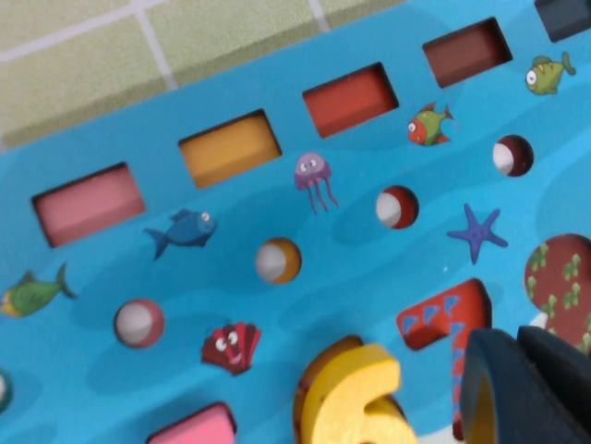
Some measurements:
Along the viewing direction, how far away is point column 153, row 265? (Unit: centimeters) The camera is 14.3 centimeters from point column 153, row 265.
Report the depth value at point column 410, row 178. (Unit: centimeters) The depth is 15.7 centimeters.
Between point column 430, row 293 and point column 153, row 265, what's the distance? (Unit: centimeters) My estimate is 7.5 centimeters.
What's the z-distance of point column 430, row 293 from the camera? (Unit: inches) Close to 6.1 inches.
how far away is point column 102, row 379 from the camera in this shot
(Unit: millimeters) 139 millimeters from the camera.
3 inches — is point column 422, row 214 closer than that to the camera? No.
